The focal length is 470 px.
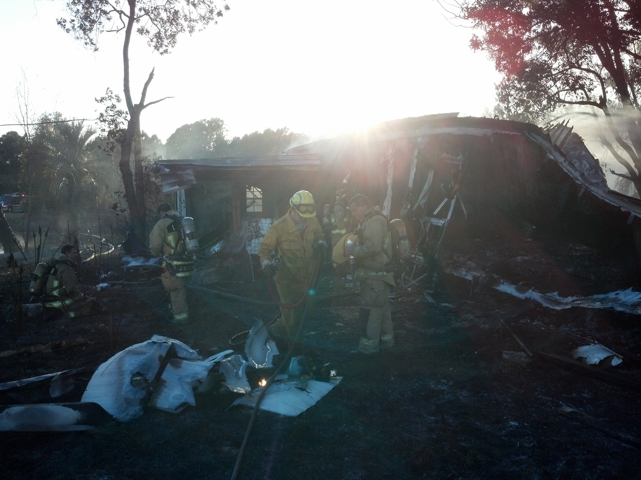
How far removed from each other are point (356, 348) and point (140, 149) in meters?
14.6

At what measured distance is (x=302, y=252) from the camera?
5.94 metres

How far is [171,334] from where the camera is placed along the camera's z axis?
7.13 m

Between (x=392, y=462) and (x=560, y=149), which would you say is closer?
(x=392, y=462)

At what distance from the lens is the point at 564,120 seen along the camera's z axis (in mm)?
11078

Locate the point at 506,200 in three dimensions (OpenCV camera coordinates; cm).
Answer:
(407, -85, 1035)

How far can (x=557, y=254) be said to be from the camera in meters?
8.69

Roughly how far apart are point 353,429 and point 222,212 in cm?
1185

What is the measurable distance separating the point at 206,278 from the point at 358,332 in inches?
203

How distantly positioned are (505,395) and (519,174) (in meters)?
6.26

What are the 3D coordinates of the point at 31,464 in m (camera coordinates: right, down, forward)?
(-2.23, 1.74, 3.67)

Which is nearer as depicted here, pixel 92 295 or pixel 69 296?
pixel 69 296

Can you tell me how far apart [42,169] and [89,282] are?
18497 mm

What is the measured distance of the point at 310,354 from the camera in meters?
6.14

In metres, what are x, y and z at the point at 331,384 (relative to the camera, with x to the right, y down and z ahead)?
(0.12, 1.56, 5.11)

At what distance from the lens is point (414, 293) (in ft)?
31.7

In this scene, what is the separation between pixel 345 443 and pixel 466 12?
11593 mm

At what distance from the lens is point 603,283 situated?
282 inches

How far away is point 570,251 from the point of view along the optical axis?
341 inches

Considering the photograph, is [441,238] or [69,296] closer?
[69,296]

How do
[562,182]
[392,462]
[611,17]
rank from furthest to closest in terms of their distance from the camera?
1. [611,17]
2. [562,182]
3. [392,462]

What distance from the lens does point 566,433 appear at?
406 centimetres

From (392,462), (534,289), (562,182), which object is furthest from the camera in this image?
(562,182)
